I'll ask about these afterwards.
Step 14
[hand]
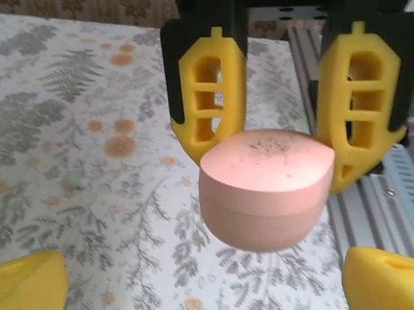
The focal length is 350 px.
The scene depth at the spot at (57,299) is 90mm.
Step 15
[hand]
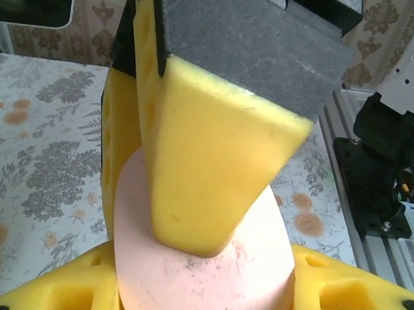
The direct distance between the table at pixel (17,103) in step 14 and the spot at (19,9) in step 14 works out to 389mm.
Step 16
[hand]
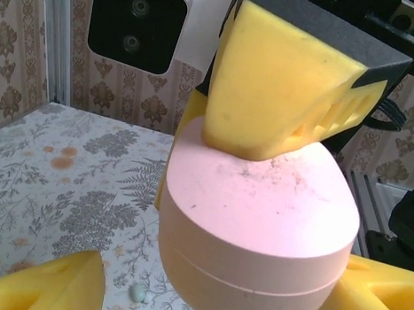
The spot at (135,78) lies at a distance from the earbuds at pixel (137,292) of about 534mm.
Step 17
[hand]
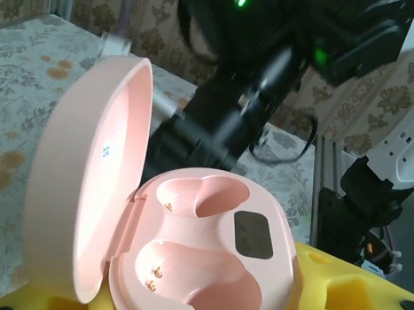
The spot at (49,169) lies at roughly 53mm from the camera.
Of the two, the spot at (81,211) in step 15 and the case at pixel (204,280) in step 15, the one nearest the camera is the case at pixel (204,280) in step 15.
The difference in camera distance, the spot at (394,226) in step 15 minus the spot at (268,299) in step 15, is 401mm.
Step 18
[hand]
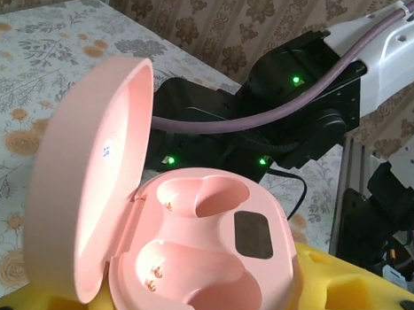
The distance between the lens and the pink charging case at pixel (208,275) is 74mm.
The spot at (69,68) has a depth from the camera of 588mm.
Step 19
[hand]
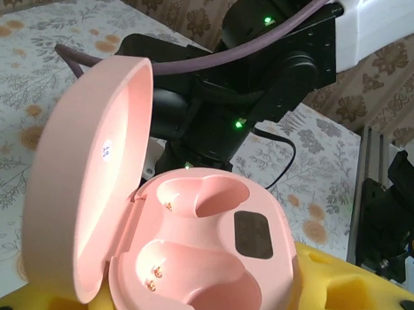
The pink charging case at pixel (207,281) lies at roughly 74mm from the camera.
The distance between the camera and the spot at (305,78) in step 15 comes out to 78mm.
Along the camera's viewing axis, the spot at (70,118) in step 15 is 587mm out.
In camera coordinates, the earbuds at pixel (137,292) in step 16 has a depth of 423mm.
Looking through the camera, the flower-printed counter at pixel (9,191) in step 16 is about 532mm away.
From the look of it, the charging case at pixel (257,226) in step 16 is 62mm from the camera.
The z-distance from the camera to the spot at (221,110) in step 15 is 68mm.
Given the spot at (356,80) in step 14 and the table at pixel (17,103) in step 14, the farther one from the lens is the table at pixel (17,103) in step 14.
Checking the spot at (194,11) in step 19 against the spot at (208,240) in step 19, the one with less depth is the spot at (208,240) in step 19.
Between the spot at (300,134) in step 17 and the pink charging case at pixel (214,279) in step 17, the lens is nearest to the pink charging case at pixel (214,279) in step 17.
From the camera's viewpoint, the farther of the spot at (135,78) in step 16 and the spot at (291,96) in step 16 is the spot at (135,78) in step 16.
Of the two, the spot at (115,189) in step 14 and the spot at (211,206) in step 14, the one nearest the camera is the spot at (211,206) in step 14.
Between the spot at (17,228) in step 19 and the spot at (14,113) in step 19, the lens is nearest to the spot at (17,228) in step 19.
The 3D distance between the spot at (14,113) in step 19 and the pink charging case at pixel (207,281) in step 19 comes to 469mm.
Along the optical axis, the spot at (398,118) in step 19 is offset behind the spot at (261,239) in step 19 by 691mm.
